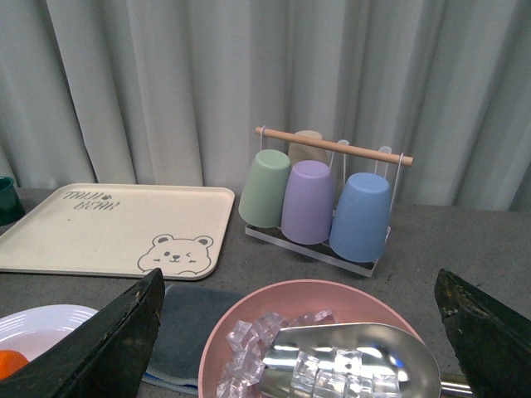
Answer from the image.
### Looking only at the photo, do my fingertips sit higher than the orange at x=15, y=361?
yes

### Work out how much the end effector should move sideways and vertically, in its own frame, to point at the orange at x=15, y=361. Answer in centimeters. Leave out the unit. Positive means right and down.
[-26.5, 23.8]

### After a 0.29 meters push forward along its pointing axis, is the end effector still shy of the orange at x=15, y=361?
no

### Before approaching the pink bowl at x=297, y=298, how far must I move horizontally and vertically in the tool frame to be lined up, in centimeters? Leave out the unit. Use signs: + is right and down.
[2.6, 20.3]

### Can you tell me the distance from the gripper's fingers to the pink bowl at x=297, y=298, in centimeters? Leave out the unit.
27.7

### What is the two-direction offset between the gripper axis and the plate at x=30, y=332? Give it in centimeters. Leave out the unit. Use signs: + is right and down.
[-29.3, 26.3]

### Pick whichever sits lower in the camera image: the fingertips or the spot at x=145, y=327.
the spot at x=145, y=327

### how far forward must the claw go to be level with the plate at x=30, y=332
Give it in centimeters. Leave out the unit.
18.7

